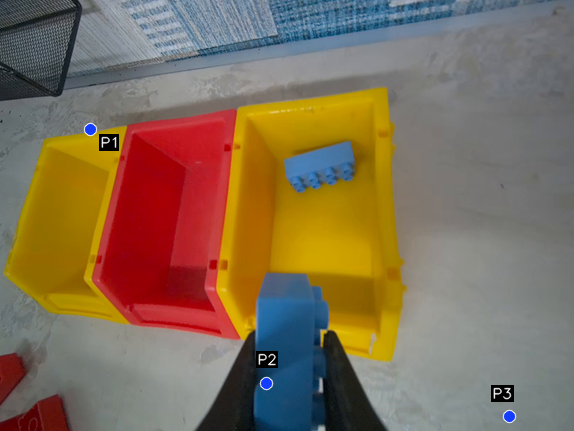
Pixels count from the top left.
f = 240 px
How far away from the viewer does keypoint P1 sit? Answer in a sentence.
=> Seen from the camera, keypoint P1 lies at a depth of 38.5 centimetres.
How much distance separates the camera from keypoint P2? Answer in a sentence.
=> Along the camera's viewing axis, keypoint P2 is 7.8 centimetres out.
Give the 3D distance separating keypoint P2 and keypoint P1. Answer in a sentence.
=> The straight-line distance between keypoint P2 and keypoint P1 is 46.6 centimetres.
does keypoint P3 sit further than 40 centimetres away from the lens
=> no
